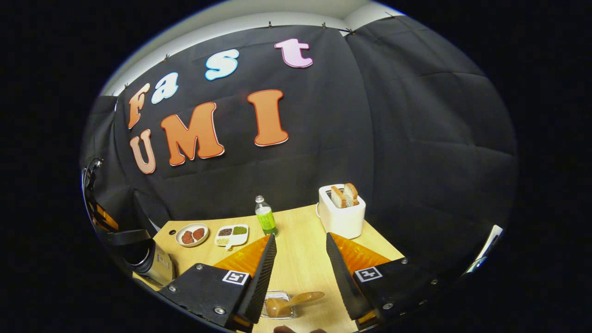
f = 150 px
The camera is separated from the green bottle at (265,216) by 51.4 cm.
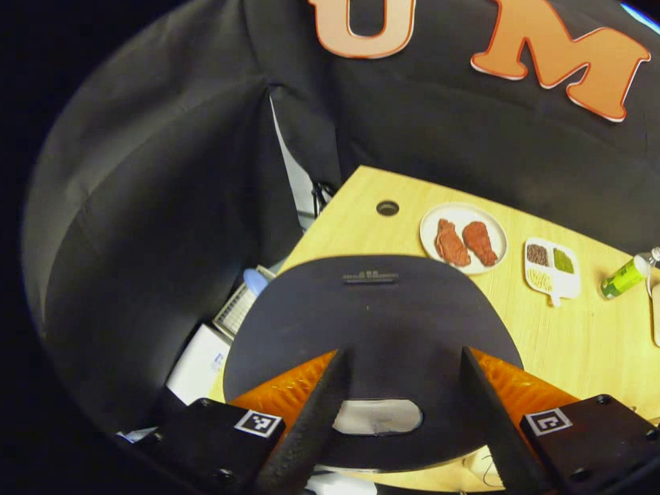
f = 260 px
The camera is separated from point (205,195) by 73.6 cm.
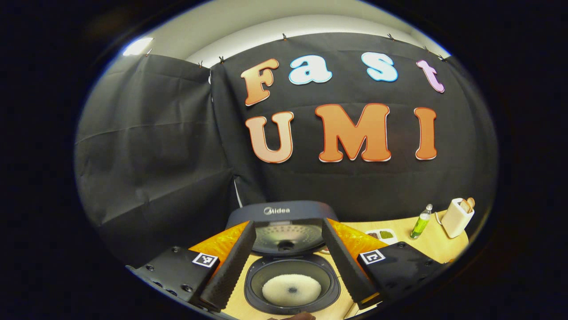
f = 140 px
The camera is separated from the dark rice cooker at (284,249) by 27.7 cm.
